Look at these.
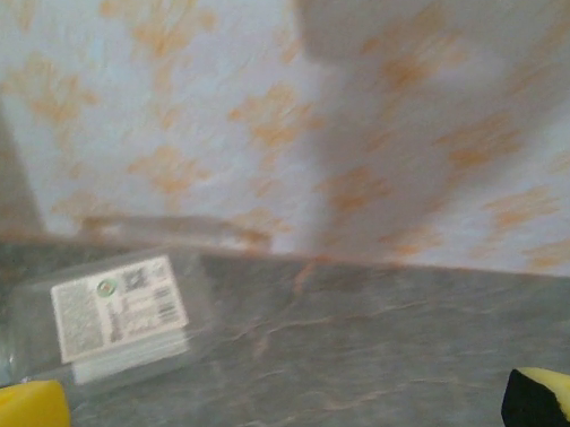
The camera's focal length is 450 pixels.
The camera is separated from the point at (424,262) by 43.7 cm.
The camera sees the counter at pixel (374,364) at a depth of 37.1 cm.
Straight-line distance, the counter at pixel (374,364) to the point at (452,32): 25.9 cm.
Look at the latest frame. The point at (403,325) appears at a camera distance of 39.6 cm.
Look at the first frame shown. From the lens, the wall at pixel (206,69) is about 26.3 cm away.
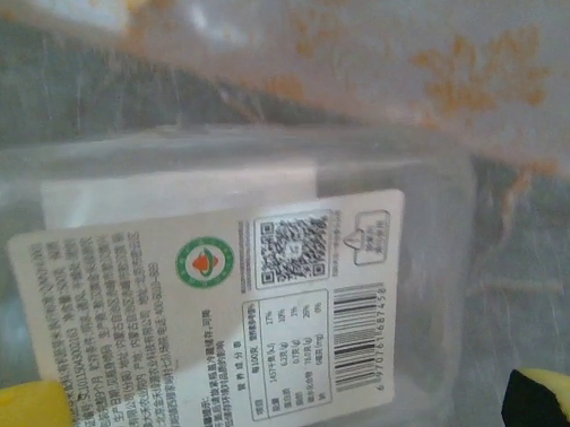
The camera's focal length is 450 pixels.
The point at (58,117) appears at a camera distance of 16.9 cm.
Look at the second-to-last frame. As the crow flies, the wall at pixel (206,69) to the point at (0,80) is 12.7 cm.
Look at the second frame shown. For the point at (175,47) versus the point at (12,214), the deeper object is the point at (175,47).
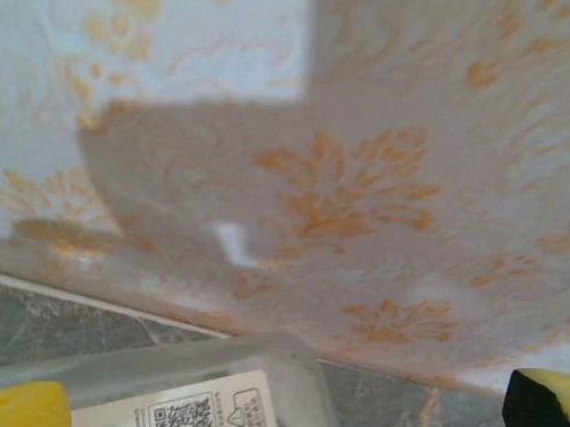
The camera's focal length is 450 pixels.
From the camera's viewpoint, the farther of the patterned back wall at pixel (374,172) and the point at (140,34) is the patterned back wall at pixel (374,172).
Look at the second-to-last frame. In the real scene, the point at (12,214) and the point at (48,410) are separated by 8.8 cm, point to point.
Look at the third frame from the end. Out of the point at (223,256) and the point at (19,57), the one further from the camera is the point at (223,256).
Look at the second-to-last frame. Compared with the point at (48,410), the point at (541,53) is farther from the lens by 8.0 cm.
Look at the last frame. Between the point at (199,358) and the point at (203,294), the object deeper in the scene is the point at (203,294).
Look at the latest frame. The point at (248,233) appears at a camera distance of 14.9 cm.
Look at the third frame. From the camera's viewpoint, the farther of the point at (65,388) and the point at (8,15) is the point at (65,388).
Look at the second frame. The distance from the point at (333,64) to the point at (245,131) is 4.6 cm.
